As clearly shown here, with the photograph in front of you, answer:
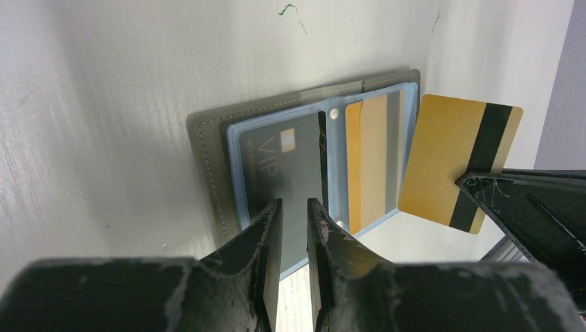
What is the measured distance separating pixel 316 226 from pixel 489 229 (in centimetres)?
42.0

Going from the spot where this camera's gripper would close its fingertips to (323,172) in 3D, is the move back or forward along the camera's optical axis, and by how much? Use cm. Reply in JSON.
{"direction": "forward", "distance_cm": 1.9}

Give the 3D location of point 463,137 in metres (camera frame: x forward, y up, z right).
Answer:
(0.180, 0.018, 0.100)

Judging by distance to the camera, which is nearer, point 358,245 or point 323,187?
point 358,245

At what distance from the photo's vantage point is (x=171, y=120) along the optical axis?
118 mm

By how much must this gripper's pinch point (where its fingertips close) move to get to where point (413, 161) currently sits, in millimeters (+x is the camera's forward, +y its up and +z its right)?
(53, 22, 81)

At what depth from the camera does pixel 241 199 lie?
0.142 metres

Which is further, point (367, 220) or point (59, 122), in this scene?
point (367, 220)

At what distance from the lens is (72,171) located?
101 mm

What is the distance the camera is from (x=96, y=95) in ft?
0.330

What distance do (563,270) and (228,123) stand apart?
7.71 inches

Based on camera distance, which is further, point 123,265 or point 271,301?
point 271,301

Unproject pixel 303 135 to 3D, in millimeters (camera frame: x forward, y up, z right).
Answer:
(155, 16, 3)

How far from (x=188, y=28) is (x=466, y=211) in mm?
187

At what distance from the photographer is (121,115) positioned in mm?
106

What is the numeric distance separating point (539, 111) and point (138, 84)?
0.539 metres

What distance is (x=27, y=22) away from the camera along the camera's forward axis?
0.087 meters

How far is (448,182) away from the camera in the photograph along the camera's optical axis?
0.191 m

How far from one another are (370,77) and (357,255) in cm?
13.7

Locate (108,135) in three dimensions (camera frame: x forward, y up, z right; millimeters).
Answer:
(105, 11, -67)

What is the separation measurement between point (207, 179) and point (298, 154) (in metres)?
0.048

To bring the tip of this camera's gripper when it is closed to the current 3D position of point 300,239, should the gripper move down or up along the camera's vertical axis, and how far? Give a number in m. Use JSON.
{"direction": "down", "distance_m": 0.024}

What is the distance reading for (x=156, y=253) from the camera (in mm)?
126

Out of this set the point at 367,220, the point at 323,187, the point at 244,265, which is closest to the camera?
the point at 244,265

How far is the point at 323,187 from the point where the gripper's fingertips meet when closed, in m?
0.028

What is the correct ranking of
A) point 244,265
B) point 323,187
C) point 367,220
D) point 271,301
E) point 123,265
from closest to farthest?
point 123,265, point 244,265, point 271,301, point 323,187, point 367,220

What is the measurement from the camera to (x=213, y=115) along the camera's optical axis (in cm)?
12.8
